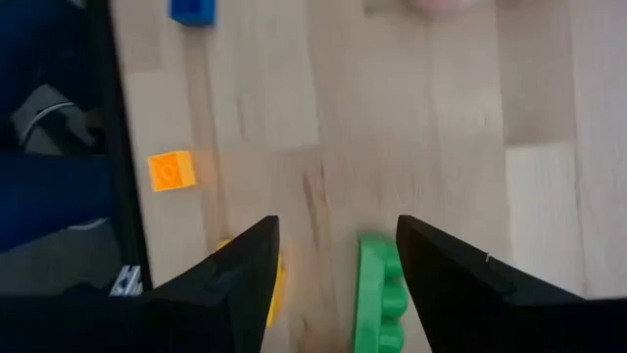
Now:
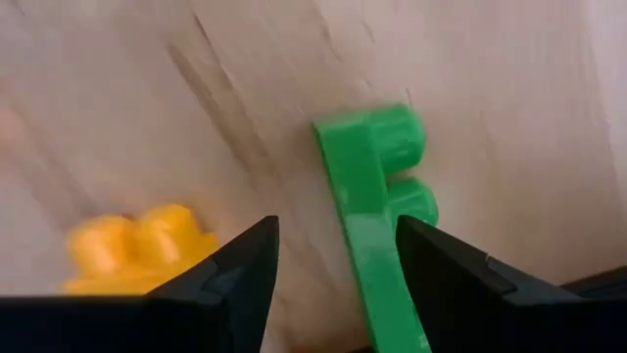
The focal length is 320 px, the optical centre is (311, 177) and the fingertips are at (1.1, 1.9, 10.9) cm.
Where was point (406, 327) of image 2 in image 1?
out of view
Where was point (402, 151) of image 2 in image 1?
[397, 269]
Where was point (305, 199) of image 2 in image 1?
[341, 274]
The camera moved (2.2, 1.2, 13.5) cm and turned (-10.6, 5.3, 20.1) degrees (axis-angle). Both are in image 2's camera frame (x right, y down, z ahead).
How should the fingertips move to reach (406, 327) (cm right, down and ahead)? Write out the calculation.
Same point in image 1: out of view, so can't triangulate
Depth by eye ≈ 13.4 cm
Right of the camera = (x − centre x) × depth / focal length = (406 − 311) × 13.4 / 320 = 4.0 cm
Down from the camera = (y − centre y) × depth / focal length = (327 − 177) × 13.4 / 320 = 6.3 cm
From the fingertips = (right, down, depth) − fingertips = (4.0, 6.3, 13.4) − (1.1, 1.9, 10.9) = (2.9, 4.4, 2.5) cm
Between the fingers? no
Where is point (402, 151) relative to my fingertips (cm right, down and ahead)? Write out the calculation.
Same point in image 1: (397, 269)
Lens distortion: small
Without the rotation = (397, 269) rotated by (10.6, -5.3, -20.1) degrees = (380, 179)
Disparity in y = 179 − 151 = 28 px
Pixels from centre = 179 − 177 = 2 px
Depth = (focal length × move down − pixels from centre × move ahead) / disparity = (320 × 1.2 − 2 × 13.5) / 28 = (384 − 27) / 28 = 357 / 28 = 12.8 cm
Right of the camera = (x − centre x) × depth / focal length = (402 − 311) × 12.8 / 320 = 3.6 cm
Down from the camera = (y − centre y) × depth / focal length = (151 − 177) × 12.8 / 320 = -1.0 cm
From the fingertips = (right, down, depth) − fingertips = (3.6, -1.0, 12.8) − (1.1, 1.9, 10.9) = (2.5, -2.9, 1.9) cm
Between the fingers? no
